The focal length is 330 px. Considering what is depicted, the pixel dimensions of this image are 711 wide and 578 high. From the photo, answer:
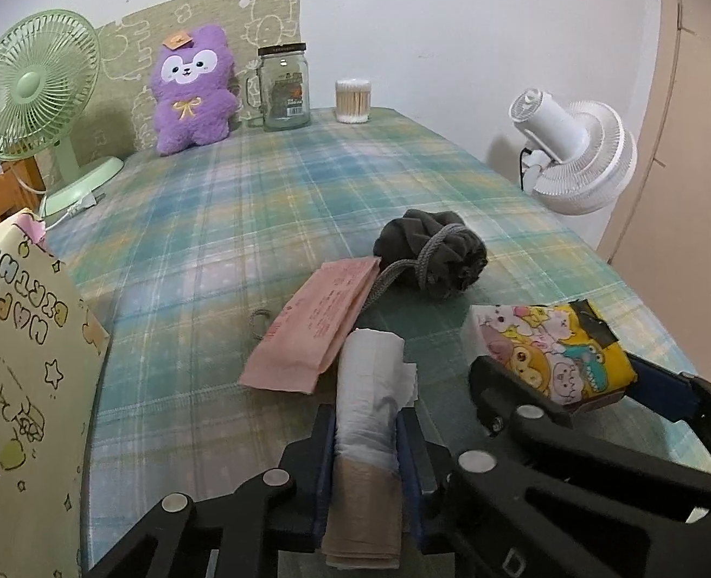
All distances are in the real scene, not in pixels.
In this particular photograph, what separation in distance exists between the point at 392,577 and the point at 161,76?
60.5cm

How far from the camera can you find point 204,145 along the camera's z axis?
1.464 feet

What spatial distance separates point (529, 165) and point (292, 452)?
0.679 m

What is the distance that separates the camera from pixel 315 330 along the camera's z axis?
14.1 centimetres

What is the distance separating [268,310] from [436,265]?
0.091 meters

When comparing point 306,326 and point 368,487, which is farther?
point 306,326

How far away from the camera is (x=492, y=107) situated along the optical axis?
629 mm

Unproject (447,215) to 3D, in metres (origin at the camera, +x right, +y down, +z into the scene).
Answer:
(0.053, -0.044, 0.187)

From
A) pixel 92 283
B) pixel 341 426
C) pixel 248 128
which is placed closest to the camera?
pixel 341 426

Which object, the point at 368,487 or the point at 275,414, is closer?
the point at 368,487

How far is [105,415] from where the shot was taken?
0.406 feet

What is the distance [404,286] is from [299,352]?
78 mm

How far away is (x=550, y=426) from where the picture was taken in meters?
0.064

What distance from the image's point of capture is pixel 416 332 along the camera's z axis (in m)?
0.164

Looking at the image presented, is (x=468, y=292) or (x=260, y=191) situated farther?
(x=260, y=191)

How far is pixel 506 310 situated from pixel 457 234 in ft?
0.167

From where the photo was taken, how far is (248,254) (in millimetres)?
215

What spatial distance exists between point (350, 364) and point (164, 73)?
52.9 centimetres

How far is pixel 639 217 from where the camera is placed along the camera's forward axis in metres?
0.794

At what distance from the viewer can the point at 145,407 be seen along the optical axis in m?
0.129

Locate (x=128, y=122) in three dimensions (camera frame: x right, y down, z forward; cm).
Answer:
(-40.8, -31.6, 44.6)

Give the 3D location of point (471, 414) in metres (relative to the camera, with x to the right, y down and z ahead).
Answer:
(0.050, 0.053, 0.129)

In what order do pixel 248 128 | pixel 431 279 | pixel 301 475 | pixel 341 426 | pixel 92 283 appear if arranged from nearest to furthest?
pixel 301 475 < pixel 341 426 < pixel 431 279 < pixel 92 283 < pixel 248 128
